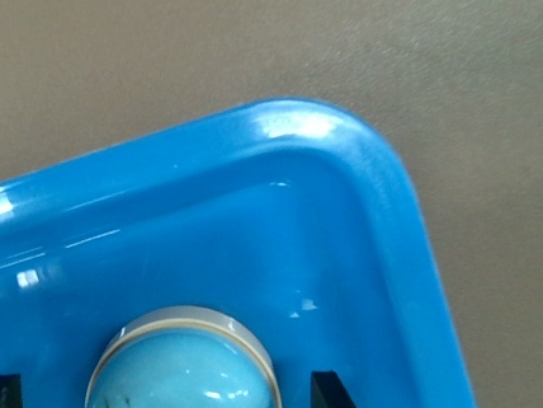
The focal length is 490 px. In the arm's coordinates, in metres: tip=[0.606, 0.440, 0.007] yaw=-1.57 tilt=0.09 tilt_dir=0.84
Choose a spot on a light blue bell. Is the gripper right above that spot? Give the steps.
Light blue bell: at (184, 404)
Spot straight below the gripper: (166, 381)
Error right in the image ≈ 0.009 m
Error up in the image ≈ 0.007 m (as if seen from straight overhead; perspective puts the point's pixel below the landing spot)
Image right, in the arm's axes = (cos(yaw), sin(yaw)) = (cos(-1.57), sin(-1.57)) = (0.001, -1.000)
Image up, in the arm's axes = (-sin(yaw), cos(yaw)) = (1.000, 0.001)
Move = error right * image right + error up * image up = 0.009 * (0.001, -1.000) + 0.007 * (1.000, 0.001) = (0.007, -0.009) m
Target = tip + move = (0.606, 0.440) + (0.007, -0.009) = (0.613, 0.431) m
Length of the move = sqrt(0.007^2 + (-0.009)^2) = 0.011 m
Lined up (within 0.02 m)? 0.011 < 0.02, so yes
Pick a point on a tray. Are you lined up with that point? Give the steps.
Tray: at (170, 212)
Spot straight below the gripper: (166, 381)
Error right in the image ≈ 0.002 m
Error up in the image ≈ 0.057 m
Image right, in the arm's axes = (cos(yaw), sin(yaw)) = (cos(-1.57), sin(-1.57)) = (0.001, -1.000)
Image up, in the arm's axes = (-sin(yaw), cos(yaw)) = (1.000, 0.001)
Move = error right * image right + error up * image up = 0.002 * (0.001, -1.000) + 0.057 * (1.000, 0.001) = (0.057, -0.002) m
Target = tip + move = (0.606, 0.440) + (0.057, -0.002) = (0.663, 0.438) m
Length of the move = sqrt(0.057^2 + (-0.002)^2) = 0.057 m
Lined up (within 0.02 m)? 0.057 >= 0.02, so no
